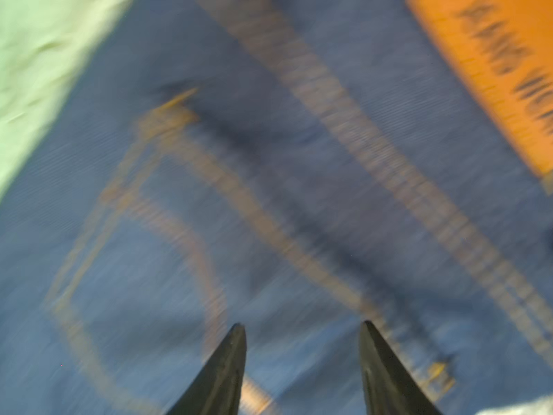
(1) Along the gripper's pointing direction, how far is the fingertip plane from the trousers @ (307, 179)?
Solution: 1.6 in.
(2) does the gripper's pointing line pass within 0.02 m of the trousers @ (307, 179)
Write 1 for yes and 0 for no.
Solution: 0
